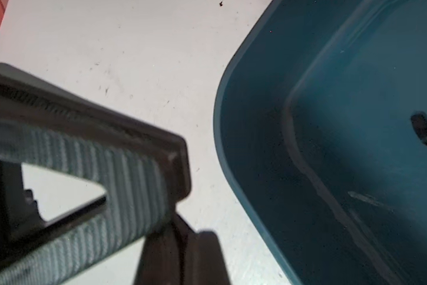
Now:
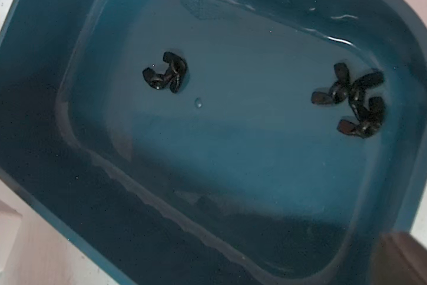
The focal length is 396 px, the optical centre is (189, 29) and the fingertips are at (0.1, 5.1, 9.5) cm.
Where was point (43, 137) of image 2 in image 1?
[270, 143]
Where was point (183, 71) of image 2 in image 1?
out of view
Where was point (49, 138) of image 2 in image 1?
[273, 142]
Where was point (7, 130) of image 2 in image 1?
[238, 131]
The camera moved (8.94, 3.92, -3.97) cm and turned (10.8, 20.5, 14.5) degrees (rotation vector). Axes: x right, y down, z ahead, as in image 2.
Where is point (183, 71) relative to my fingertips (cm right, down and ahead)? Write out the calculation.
Same point in image 1: out of view, so can't triangulate
Depth ≈ 27.3 cm
Right of the camera ≈ -0.4 cm
Down from the camera ≈ 2.7 cm
From the fingertips = (right, down, depth) - fingertips = (-0.4, 2.7, 27.3) - (0.1, 5.1, 9.5) = (-0.5, -2.4, 17.8) cm
Is that point where the fingertips would close? no
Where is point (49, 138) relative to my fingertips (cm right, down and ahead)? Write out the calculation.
Same point in image 1: (273, 142)
Lens distortion: small
With the camera's turn undone = (273, 142) rotated by (-10.8, -20.5, -14.5) degrees = (168, 216)
Disparity in x = 168 - 49 = 119 px
Pixels from centre = 168 - 189 = -21 px
Depth = (focal length × move right - pixels from centre × move ahead) / disparity = (396 × 8.94 - (-21) × (-3.97)) / 119 = (3540.24 - 83.37) / 119 = 3456.87 / 119 = 29.0 cm
Right of the camera ≈ -10.3 cm
Down from the camera ≈ 7.4 cm
From the fingertips = (right, down, depth) - fingertips = (-10.3, 7.4, 29.0) - (0.1, 5.1, 9.5) = (-10.4, 2.3, 19.5) cm
Is that point where the fingertips would close? no
